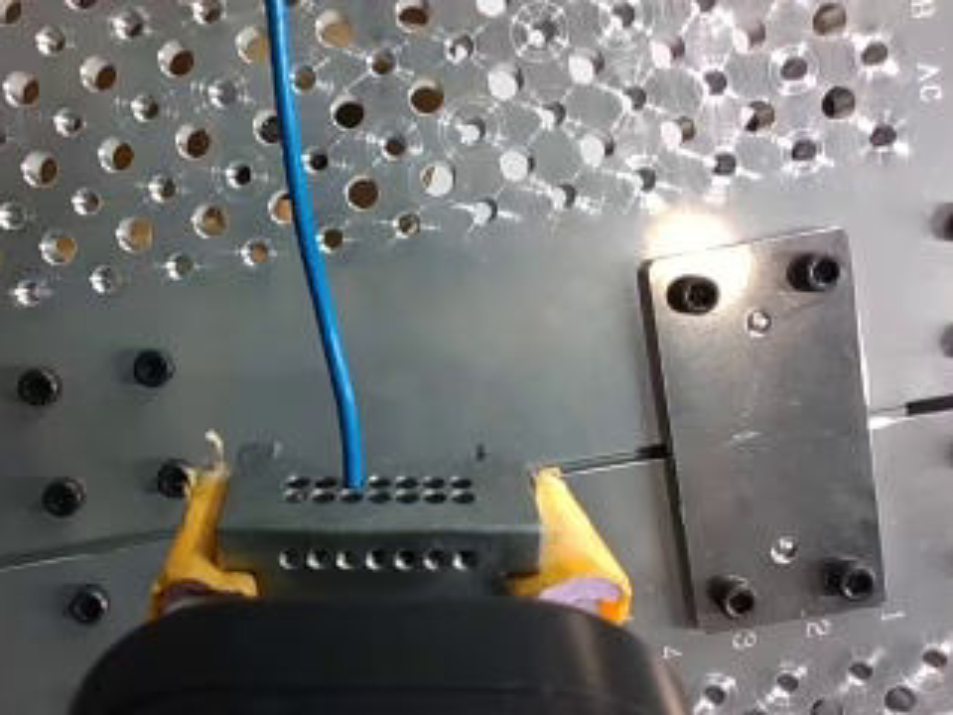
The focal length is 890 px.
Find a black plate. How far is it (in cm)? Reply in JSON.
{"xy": [760, 433], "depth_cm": 23.1}
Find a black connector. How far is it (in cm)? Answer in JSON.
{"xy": [376, 522], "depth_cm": 11.1}
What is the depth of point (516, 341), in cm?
23.4
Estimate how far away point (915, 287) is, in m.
0.229
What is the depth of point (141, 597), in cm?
24.6
